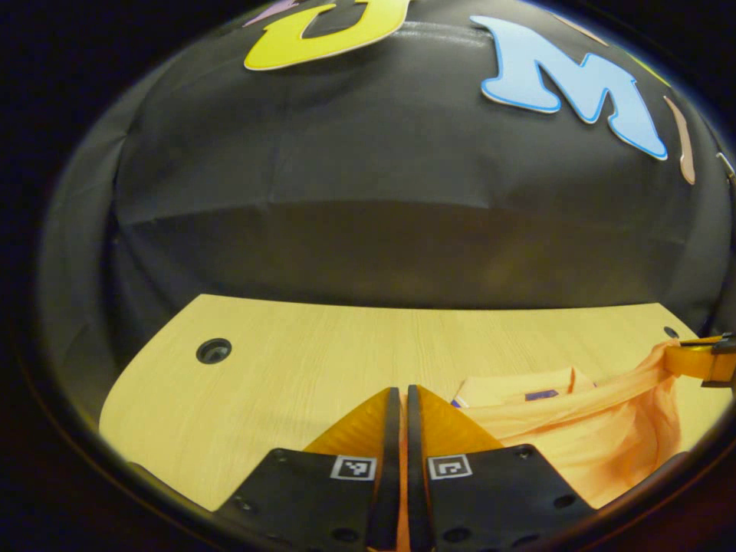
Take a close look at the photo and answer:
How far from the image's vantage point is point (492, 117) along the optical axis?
0.764ft

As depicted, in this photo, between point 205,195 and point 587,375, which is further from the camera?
point 205,195

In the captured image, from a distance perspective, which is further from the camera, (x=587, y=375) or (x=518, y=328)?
(x=518, y=328)

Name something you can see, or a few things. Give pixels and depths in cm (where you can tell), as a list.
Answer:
- orange shirt (586,437)
- wooden table (295,383): 24.4 cm

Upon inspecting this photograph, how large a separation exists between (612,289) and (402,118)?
51.7 centimetres

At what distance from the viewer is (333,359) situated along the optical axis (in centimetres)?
28.0

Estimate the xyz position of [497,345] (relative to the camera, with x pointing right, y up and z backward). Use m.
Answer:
(0.171, -0.106, -0.281)

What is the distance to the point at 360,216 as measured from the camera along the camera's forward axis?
0.326 meters

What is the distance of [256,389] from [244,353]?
6.9 centimetres

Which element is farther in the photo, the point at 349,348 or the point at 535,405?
the point at 349,348

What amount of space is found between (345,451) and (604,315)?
0.507m

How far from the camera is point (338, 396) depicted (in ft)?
0.750

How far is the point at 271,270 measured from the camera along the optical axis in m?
0.389

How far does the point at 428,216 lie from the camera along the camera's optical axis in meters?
0.310

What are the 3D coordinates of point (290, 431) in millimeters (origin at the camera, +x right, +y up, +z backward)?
(-82, -168, -186)

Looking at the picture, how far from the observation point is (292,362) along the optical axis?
27.5 centimetres

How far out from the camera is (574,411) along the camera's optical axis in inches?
5.66

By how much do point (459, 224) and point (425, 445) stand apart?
30.1 centimetres
